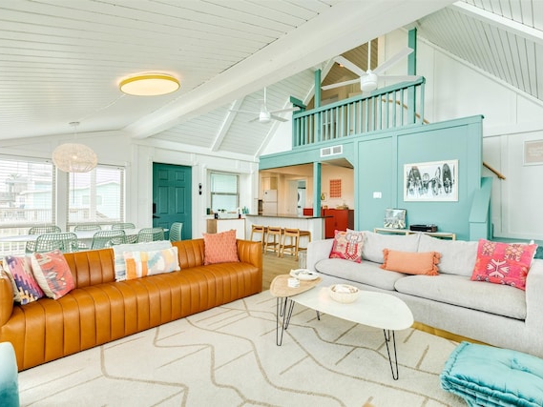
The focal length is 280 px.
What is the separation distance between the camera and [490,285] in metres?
2.45

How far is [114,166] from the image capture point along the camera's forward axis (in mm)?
5852

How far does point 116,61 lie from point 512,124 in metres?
6.39

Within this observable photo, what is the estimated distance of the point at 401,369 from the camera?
2.04 meters

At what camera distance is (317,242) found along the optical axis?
150 inches

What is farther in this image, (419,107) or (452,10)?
(419,107)

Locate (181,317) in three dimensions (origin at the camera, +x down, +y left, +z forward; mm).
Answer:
(1190, 930, 2970)

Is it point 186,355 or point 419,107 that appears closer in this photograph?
point 186,355

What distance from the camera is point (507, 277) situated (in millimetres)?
2476

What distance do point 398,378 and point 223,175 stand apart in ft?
22.4

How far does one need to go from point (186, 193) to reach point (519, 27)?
6537 mm

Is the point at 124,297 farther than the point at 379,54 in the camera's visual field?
No

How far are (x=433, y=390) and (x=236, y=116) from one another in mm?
6546

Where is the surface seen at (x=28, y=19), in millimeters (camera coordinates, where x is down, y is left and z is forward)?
(-1054, 1392, 1652)

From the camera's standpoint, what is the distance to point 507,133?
17.1 feet

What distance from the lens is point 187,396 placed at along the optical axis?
179 cm

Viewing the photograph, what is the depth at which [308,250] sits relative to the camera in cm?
373

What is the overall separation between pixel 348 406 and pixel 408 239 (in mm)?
2253

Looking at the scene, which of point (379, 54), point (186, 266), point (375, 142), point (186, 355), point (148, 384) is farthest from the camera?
point (379, 54)

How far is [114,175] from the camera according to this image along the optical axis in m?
5.91

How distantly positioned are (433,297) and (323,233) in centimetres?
426

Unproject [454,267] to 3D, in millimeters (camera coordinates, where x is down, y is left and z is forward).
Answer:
(671, -1925, 2944)

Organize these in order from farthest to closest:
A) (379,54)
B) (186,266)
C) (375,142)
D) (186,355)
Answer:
(379,54), (375,142), (186,266), (186,355)
